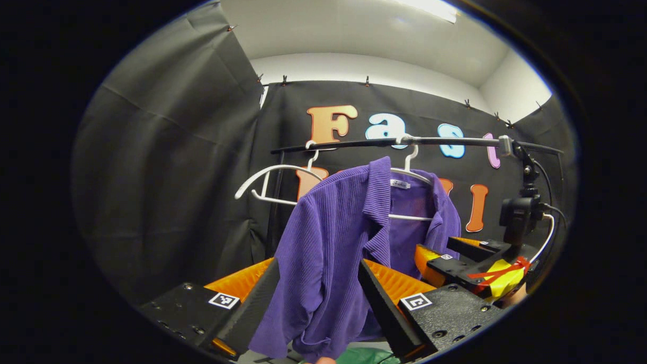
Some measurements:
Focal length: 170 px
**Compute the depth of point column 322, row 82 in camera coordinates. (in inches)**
37

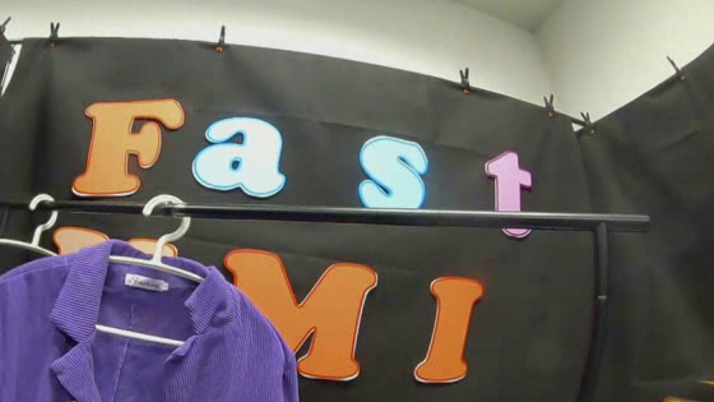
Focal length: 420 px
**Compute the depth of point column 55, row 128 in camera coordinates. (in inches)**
35

